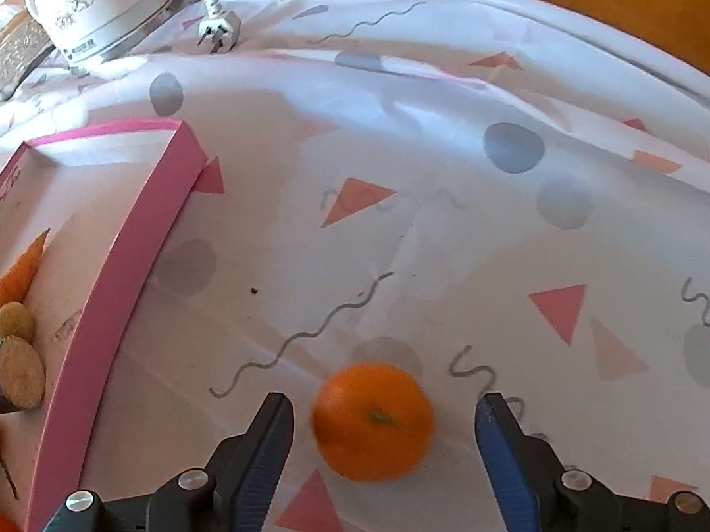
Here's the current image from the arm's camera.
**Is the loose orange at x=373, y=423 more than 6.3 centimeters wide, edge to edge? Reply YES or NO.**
NO

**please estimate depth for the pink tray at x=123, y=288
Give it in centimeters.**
around 15.1 centimeters

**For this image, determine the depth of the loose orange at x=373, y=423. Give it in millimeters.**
around 112 millimeters

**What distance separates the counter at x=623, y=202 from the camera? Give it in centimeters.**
around 16.6 centimeters

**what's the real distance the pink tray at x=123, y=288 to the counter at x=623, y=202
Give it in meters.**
around 0.232 meters

